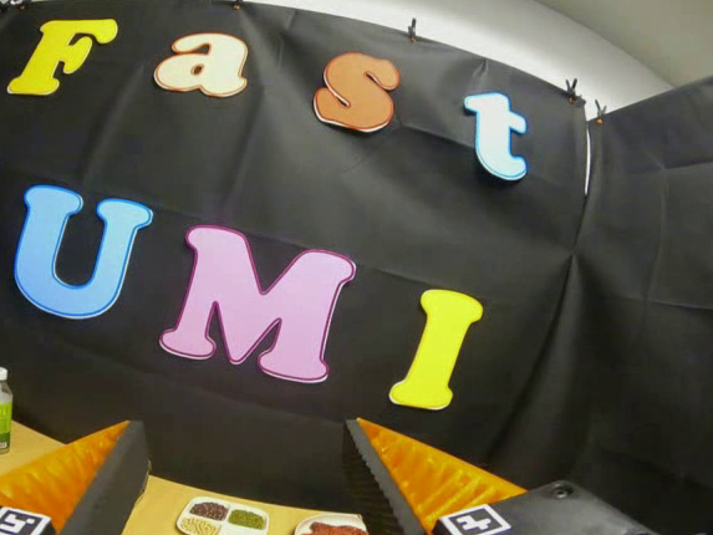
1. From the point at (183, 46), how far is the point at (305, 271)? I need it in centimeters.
73.4 cm
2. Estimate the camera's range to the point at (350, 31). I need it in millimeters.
942 mm
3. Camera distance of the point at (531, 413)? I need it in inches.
35.2 in
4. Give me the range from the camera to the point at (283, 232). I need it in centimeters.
81.8 cm
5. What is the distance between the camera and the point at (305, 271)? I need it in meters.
0.807 m
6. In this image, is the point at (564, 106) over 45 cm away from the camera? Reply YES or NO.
YES
